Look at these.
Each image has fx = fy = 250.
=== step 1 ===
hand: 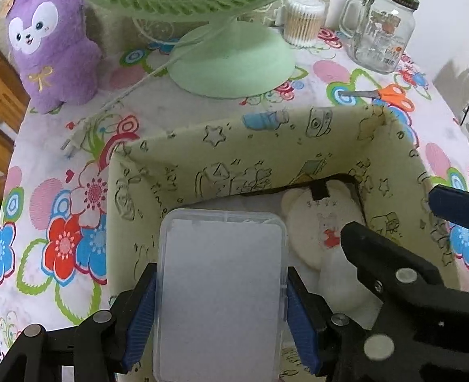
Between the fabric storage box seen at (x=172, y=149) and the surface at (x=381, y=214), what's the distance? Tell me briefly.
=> Close to 16.3 centimetres.
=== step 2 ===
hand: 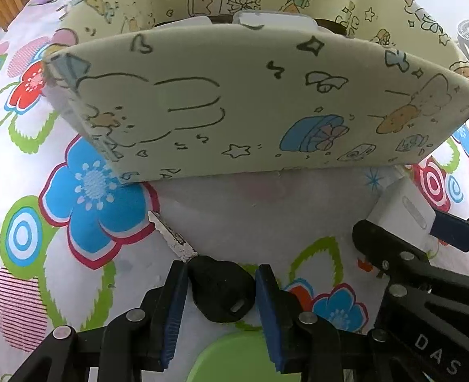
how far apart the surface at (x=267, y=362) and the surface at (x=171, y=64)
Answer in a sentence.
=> They're about 13.8 centimetres apart.
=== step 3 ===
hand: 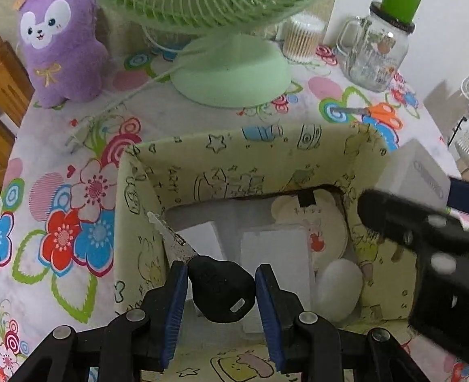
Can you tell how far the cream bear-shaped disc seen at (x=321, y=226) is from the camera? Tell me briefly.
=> Looks like 22.1 centimetres.
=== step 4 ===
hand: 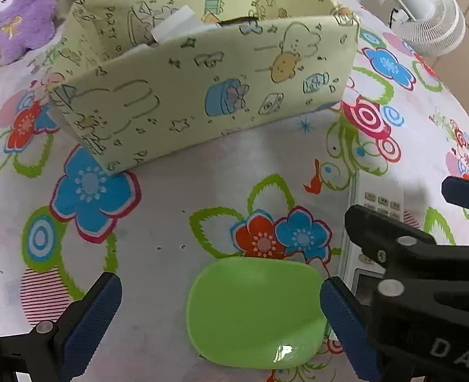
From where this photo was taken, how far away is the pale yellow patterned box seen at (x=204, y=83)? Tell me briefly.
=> Around 13.2 centimetres.
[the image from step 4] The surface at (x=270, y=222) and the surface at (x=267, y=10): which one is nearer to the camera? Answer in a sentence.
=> That would be the surface at (x=270, y=222).
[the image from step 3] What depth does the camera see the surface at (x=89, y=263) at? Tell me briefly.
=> Depth: 21.0 centimetres.
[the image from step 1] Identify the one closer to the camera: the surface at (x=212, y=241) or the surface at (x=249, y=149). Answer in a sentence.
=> Pretty sure it's the surface at (x=212, y=241).
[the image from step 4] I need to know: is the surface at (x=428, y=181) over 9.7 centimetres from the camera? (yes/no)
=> Yes
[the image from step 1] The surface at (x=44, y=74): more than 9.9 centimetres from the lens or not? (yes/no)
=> Yes
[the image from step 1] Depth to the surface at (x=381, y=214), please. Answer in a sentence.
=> It's about 17.3 centimetres away.
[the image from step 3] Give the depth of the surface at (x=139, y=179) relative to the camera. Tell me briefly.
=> 16.1 centimetres, roughly.
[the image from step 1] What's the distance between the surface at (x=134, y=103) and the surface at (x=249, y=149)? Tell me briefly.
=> Best guess: 20.7 centimetres.
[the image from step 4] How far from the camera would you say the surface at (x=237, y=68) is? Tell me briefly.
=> About 13.0 centimetres.
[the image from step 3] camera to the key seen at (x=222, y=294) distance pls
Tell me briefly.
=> About 11.4 centimetres.
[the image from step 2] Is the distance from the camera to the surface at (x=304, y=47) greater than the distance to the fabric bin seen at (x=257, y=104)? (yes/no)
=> No
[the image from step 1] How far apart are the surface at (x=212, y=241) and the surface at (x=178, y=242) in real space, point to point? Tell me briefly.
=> Straight line: 1.5 centimetres.
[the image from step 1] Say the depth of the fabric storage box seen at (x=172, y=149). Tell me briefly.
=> About 14.5 centimetres from the camera.
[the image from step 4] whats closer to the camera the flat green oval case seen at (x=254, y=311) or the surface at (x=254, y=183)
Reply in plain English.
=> The flat green oval case seen at (x=254, y=311), by the look of it.
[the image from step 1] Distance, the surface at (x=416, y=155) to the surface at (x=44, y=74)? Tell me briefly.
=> Roughly 40.3 centimetres in a straight line.
